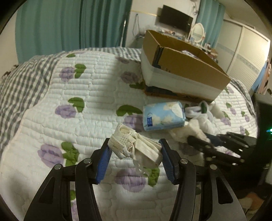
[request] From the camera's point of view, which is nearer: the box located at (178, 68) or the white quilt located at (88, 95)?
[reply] the box
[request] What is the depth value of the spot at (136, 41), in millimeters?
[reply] 1554 millimeters
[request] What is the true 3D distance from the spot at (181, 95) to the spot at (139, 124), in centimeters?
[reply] 10.9 centimeters
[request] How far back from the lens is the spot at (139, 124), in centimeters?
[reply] 17.7 centimeters
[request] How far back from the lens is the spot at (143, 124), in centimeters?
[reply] 16.4 centimeters
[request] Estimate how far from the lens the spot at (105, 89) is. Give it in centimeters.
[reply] 19.5 centimeters
